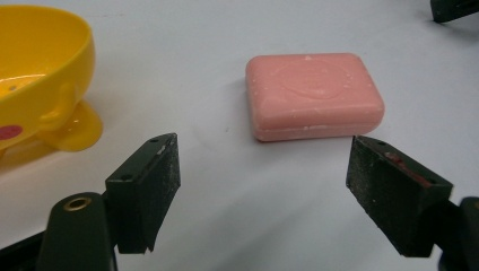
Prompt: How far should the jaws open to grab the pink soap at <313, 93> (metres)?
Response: Around 0.075 metres, I'd say.

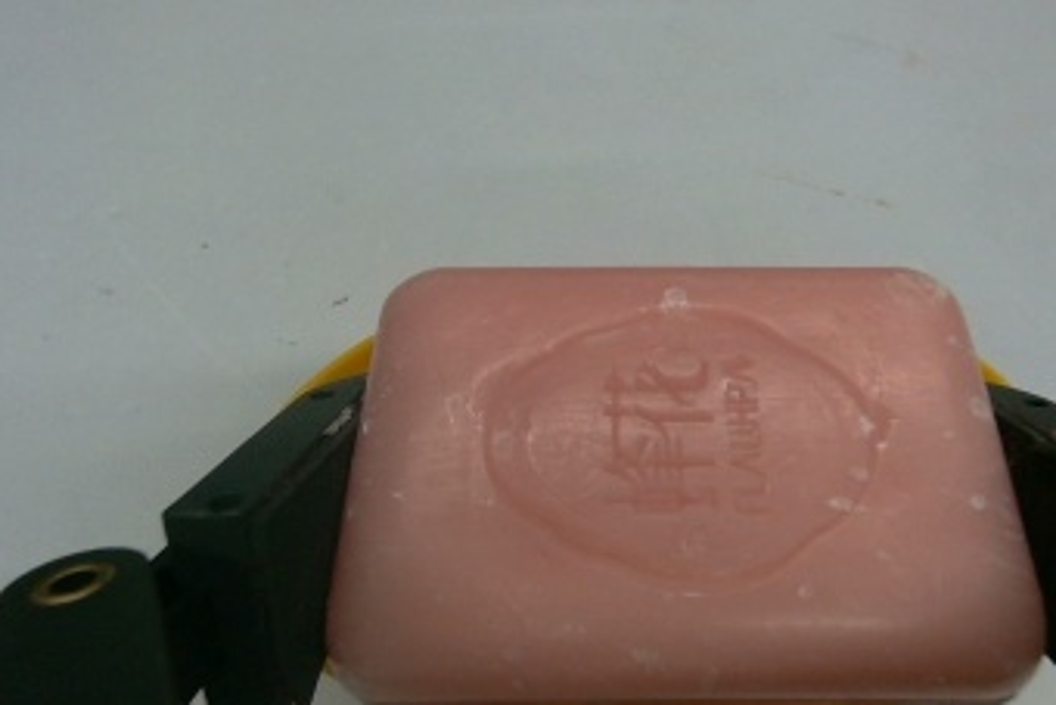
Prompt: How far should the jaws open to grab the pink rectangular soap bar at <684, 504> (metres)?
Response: Around 0.046 metres, I'd say.

